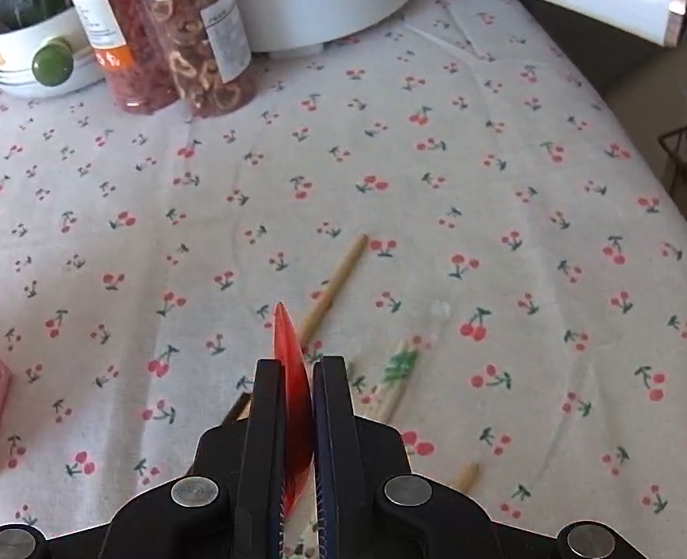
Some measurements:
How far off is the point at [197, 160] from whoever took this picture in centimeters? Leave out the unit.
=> 36.2
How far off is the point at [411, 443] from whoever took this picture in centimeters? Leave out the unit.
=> 24.2
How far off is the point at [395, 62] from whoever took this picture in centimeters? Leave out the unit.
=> 39.8
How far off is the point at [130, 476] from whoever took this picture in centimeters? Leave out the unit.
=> 24.5
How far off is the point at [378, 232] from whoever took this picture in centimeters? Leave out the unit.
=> 31.2
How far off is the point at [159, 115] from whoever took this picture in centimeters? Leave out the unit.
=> 39.9
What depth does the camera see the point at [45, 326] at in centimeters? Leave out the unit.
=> 29.9
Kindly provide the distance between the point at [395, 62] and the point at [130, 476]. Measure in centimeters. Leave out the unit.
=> 31.7
